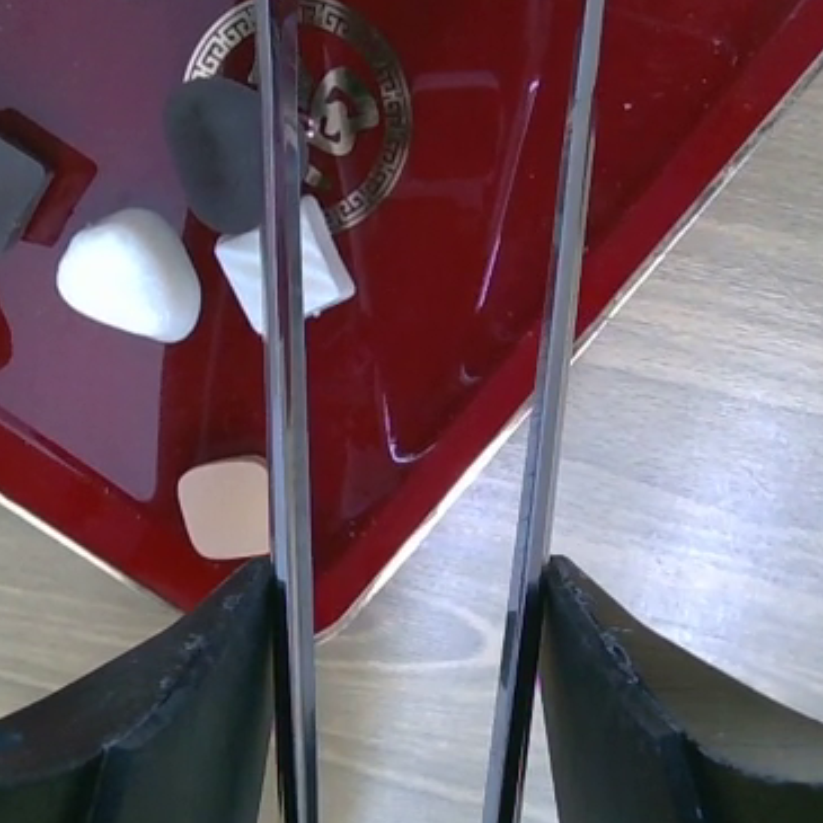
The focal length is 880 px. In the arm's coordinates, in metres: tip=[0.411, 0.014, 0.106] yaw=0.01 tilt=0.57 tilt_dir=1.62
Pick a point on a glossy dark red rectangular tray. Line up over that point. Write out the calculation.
Glossy dark red rectangular tray: at (636, 129)
Spot straight below the gripper: (420, 433)
Error right in the image ≈ 0.052 m
Error up in the image ≈ 0.076 m
Image right, in the arm's axes = (cos(yaw), sin(yaw)) = (cos(0.01), sin(0.01)) = (1.000, 0.010)
Image up, in the arm's axes = (-sin(yaw), cos(yaw)) = (-0.010, 1.000)
Move = error right × image right + error up × image up = 0.052 × (1.000, 0.010) + 0.076 × (-0.010, 1.000) = (0.051, 0.077) m
Goal = tip + move = (0.411, 0.014) + (0.051, 0.077) = (0.462, 0.091) m
Length of the move = √(0.051² + 0.077²) = 0.092 m
Lined up before moving (within 0.02 m)? 0.092 ≥ 0.02, so no
